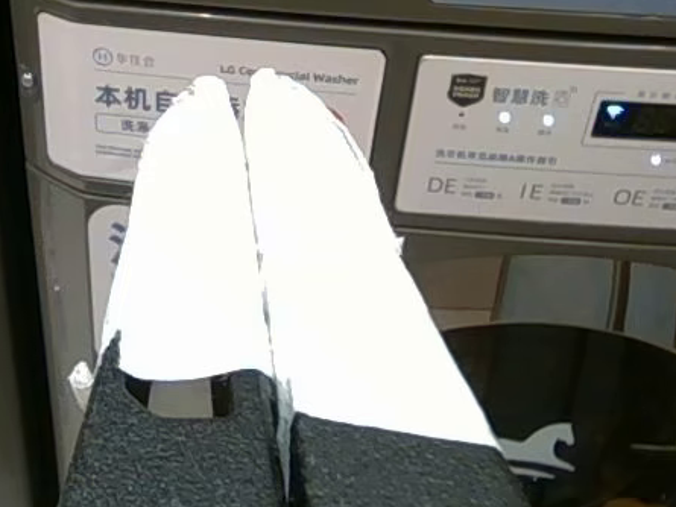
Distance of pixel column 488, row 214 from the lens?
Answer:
599 millimeters
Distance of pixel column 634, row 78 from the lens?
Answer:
541 millimeters
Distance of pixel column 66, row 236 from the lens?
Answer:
631 millimeters
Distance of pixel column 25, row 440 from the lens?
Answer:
837 millimeters
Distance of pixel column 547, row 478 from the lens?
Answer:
801 millimeters
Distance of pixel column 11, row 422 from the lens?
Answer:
811 millimeters
